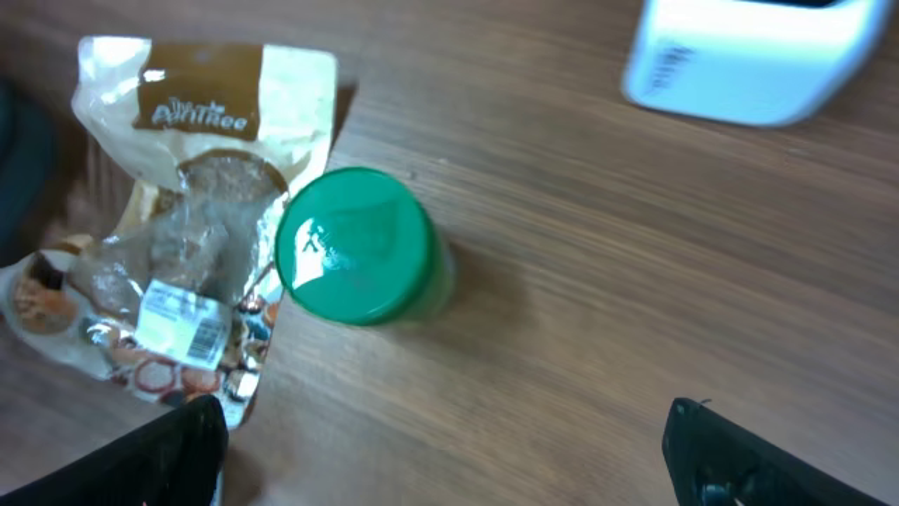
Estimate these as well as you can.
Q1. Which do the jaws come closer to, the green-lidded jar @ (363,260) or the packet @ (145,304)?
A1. the green-lidded jar

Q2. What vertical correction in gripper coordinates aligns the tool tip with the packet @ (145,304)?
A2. down 59 mm

